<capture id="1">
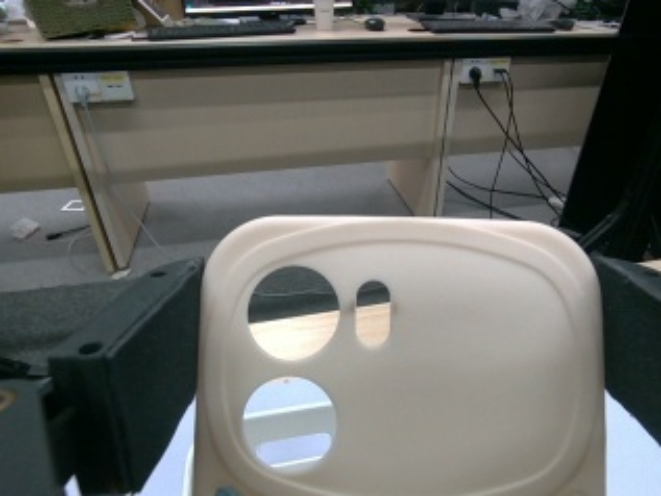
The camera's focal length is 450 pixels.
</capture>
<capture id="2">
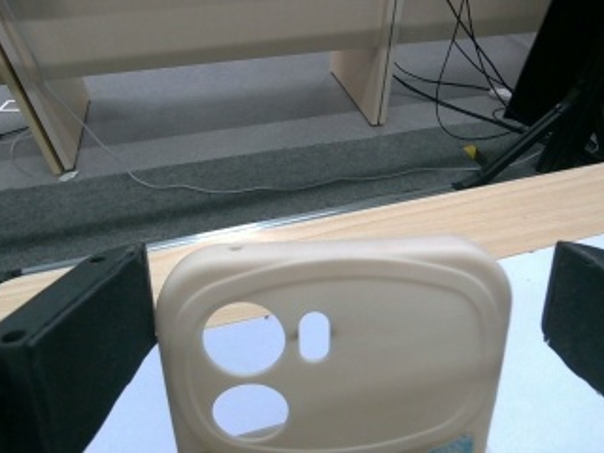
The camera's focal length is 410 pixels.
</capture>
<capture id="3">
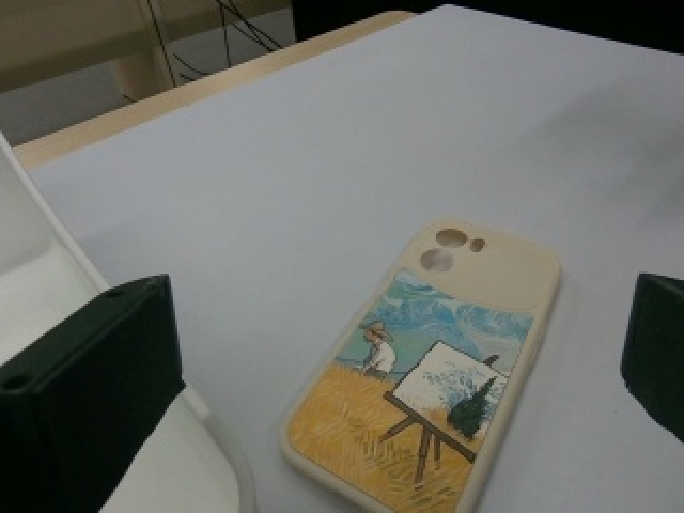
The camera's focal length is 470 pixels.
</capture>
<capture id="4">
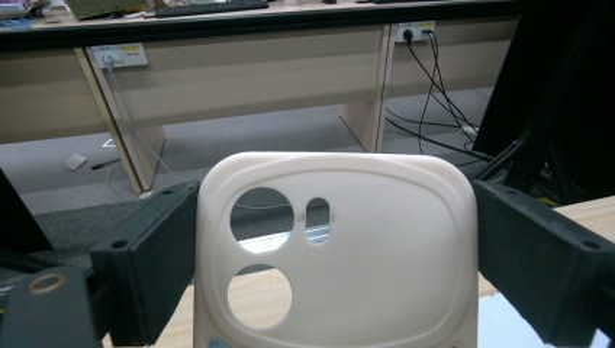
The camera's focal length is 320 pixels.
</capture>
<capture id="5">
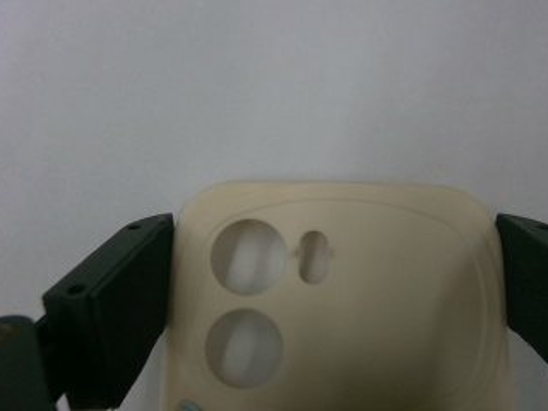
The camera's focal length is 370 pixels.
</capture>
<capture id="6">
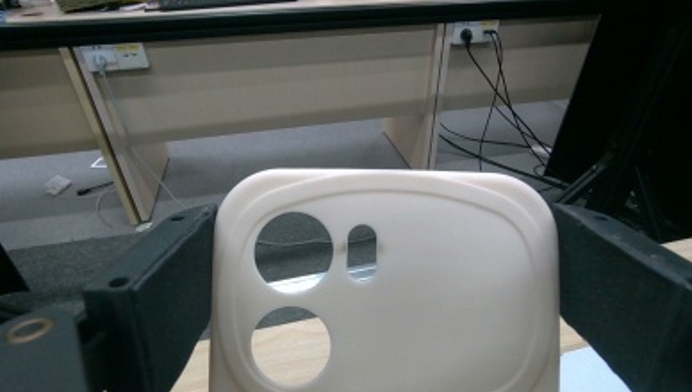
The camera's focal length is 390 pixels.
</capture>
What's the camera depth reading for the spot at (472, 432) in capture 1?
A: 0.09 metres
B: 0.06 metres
A
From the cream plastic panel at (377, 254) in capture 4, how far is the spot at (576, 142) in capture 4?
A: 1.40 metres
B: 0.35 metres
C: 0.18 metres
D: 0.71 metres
A
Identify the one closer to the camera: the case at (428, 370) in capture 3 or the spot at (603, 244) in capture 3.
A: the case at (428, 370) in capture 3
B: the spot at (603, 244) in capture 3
A
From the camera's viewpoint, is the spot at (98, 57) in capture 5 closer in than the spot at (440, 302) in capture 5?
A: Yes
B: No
B
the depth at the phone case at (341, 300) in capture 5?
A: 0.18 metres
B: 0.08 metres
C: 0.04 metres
B
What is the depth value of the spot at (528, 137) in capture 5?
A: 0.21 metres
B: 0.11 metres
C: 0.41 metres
B
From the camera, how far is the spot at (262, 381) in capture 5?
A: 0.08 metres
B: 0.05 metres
A
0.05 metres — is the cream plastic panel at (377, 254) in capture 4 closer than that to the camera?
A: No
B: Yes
A
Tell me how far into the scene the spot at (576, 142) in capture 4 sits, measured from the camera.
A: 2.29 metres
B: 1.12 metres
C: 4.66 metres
B
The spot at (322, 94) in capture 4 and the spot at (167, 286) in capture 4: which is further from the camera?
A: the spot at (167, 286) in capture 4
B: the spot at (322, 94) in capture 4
B
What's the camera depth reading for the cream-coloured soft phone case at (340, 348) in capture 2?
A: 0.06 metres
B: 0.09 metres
B
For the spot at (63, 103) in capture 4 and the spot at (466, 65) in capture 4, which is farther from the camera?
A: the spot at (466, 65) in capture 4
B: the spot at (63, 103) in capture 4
A
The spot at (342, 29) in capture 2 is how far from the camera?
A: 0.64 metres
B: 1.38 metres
B
